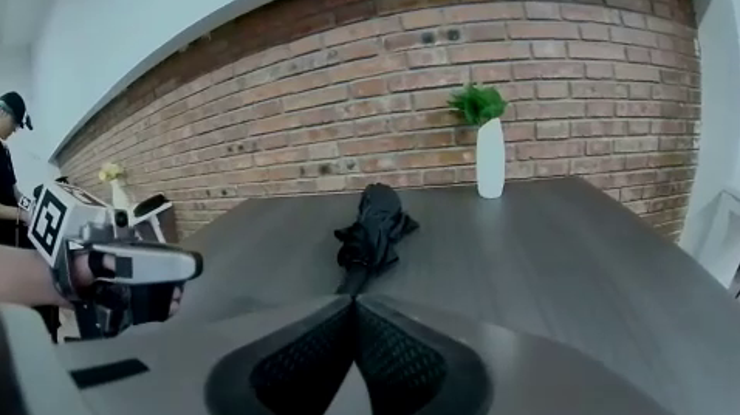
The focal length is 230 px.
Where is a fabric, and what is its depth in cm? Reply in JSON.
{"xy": [367, 251], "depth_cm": 36.7}
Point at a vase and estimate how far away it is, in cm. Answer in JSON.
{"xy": [488, 137], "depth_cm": 53.9}
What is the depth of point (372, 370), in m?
0.087
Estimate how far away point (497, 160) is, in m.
0.544
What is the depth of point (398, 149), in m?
0.722
